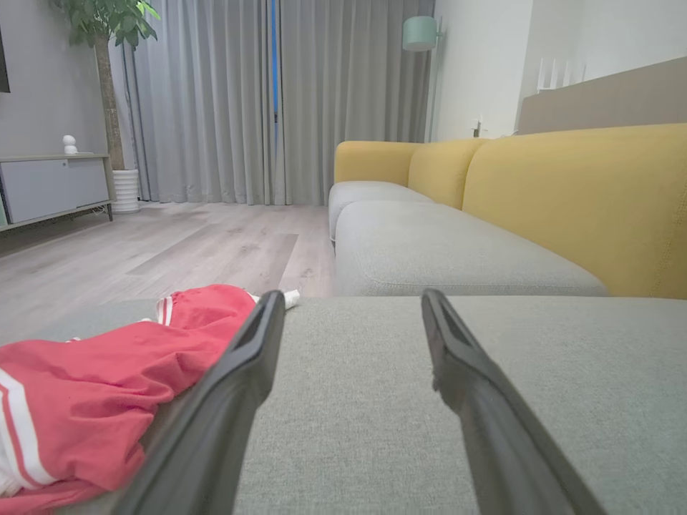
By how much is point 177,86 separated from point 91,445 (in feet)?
13.262

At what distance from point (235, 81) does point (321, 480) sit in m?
3.932

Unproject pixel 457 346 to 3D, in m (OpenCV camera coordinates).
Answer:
(0.026, 0.021, 0.079)

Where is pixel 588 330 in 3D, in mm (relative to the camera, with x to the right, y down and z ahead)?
(292, 87, 402)

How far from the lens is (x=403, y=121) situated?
3673 millimetres

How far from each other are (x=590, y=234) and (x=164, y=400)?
96.9 centimetres

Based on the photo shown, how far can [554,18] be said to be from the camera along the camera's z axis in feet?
5.606

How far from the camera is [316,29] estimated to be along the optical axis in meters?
3.426

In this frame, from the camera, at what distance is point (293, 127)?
11.964 ft

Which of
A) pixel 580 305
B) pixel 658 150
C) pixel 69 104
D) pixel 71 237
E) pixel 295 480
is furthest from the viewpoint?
pixel 69 104

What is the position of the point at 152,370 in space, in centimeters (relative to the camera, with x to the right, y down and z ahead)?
(-14.1, 8.4, 25.6)

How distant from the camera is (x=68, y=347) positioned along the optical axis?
0.937ft

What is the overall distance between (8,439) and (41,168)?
2.458m

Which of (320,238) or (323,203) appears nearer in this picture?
(320,238)

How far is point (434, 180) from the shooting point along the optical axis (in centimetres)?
214.7

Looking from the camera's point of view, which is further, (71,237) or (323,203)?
(323,203)

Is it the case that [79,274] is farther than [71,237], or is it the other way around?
[71,237]

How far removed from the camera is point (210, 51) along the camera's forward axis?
3.431m

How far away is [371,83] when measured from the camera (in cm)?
356.4

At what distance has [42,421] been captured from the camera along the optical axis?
0.669ft

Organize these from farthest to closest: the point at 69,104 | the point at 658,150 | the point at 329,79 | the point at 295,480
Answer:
the point at 329,79 > the point at 69,104 > the point at 658,150 > the point at 295,480

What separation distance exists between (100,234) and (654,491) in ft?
9.238

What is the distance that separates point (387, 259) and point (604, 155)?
1.984ft
